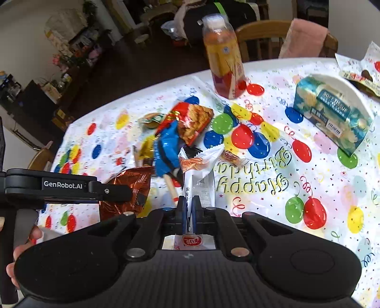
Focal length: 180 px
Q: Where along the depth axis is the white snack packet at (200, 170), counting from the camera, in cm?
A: 16 centimeters.
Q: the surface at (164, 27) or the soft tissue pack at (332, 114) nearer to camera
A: The soft tissue pack at (332, 114).
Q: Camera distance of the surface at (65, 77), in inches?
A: 85 inches.
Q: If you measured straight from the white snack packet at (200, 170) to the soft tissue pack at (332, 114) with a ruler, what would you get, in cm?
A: 25 centimeters.
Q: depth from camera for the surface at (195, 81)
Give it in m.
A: 0.41 meters.
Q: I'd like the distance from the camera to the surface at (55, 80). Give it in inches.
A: 83 inches.
